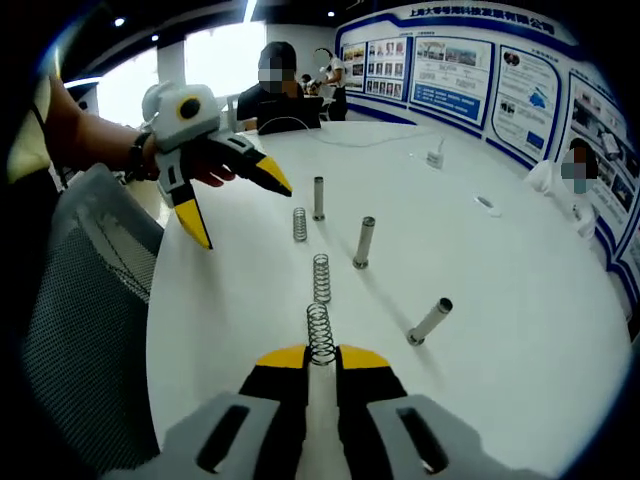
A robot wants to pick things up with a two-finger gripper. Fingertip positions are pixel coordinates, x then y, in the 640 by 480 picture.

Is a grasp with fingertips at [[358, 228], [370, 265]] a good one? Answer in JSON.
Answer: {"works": true}

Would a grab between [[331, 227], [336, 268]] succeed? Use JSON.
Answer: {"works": false, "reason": "misses"}

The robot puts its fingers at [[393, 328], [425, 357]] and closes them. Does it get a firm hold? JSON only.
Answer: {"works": false, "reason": "misses"}

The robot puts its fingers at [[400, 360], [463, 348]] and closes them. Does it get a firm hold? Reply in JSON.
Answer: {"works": false, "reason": "misses"}

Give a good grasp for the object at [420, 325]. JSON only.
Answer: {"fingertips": [[414, 310], [442, 338]]}

